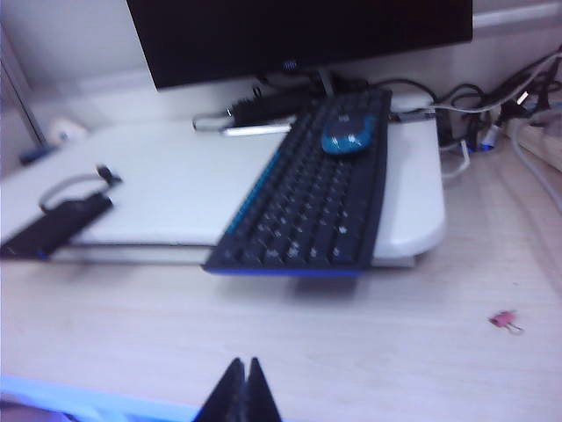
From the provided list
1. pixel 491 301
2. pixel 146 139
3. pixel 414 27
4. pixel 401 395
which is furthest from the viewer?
pixel 146 139

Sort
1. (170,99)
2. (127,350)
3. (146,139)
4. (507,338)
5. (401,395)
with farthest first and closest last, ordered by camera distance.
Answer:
(170,99)
(146,139)
(127,350)
(507,338)
(401,395)

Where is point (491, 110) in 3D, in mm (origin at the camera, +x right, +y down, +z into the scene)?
(311, -150, 608)

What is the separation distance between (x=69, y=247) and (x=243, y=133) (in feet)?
1.064

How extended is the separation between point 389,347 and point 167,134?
0.614m

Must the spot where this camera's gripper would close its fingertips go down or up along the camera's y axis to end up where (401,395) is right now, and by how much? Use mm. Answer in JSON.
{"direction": "down", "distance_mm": 92}

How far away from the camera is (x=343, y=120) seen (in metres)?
0.448

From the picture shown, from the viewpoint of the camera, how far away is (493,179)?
1.675ft

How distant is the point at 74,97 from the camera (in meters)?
0.938

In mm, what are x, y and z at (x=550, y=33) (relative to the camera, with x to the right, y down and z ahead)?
(408, -271, 616)

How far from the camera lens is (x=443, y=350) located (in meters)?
0.305

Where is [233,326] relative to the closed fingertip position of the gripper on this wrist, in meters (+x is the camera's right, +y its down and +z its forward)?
(-0.040, 0.071, 0.275)

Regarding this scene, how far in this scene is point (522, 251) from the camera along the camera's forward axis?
1.259 feet

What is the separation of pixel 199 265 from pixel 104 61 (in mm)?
647

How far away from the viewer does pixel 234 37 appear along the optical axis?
0.661 meters

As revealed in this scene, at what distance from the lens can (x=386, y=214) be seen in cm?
37.4

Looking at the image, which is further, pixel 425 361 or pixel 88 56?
pixel 88 56

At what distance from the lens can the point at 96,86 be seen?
0.904 meters

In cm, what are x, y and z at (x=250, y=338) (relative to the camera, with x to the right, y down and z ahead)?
(-3.1, 11.4, 35.5)

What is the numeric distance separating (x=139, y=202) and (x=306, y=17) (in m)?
0.370

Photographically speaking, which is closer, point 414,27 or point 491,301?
point 491,301

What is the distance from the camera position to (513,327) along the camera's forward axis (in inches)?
12.23

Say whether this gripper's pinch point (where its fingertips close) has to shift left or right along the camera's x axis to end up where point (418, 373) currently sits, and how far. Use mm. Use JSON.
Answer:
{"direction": "right", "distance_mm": 106}

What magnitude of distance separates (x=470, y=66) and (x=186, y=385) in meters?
0.644

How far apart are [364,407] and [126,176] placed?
0.484 meters

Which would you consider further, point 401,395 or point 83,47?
point 83,47

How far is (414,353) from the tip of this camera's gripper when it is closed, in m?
0.249
